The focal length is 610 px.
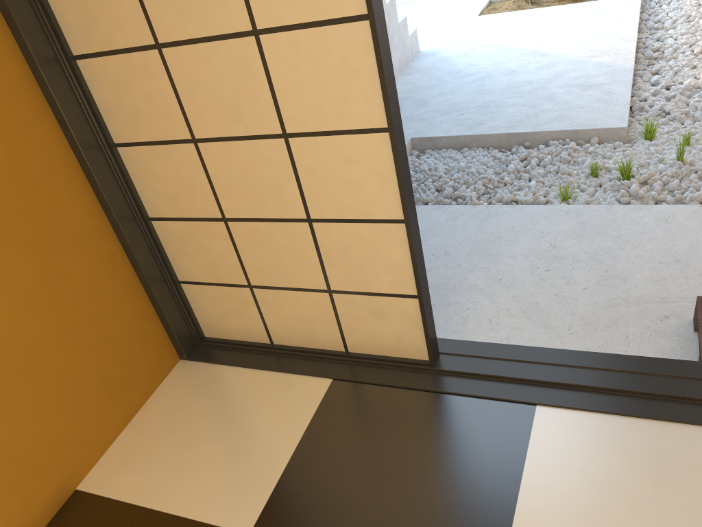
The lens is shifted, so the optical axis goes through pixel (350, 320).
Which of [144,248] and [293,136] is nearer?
[293,136]

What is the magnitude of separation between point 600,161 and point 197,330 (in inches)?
87.3

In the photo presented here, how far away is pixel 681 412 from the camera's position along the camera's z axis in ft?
5.36

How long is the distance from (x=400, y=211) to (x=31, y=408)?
1.18 metres

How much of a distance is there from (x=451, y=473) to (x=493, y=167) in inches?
84.5

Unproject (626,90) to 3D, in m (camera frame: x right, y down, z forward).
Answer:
(1.61, -1.35, 3.54)

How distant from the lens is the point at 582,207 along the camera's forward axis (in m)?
2.78

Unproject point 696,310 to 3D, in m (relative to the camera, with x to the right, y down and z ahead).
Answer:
(1.14, -0.03, 2.00)

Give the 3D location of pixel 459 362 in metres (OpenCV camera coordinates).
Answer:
(0.35, 0.13, 1.95)

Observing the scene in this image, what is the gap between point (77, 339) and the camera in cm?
186

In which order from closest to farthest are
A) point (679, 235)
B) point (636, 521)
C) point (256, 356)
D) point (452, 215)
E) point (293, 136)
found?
point (636, 521), point (293, 136), point (256, 356), point (679, 235), point (452, 215)

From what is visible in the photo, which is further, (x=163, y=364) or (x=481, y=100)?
(x=481, y=100)

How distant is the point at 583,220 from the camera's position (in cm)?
269

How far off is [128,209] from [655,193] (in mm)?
2227

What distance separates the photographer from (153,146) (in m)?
1.80

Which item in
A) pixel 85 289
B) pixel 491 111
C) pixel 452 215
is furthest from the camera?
pixel 491 111

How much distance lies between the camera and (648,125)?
3147 mm

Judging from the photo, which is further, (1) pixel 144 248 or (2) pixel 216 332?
(2) pixel 216 332

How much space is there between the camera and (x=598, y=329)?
2143 millimetres

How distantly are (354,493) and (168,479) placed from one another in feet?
1.94

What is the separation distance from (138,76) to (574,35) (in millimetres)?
3911

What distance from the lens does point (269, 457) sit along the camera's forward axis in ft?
5.99

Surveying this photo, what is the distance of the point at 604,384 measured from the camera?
5.75 feet
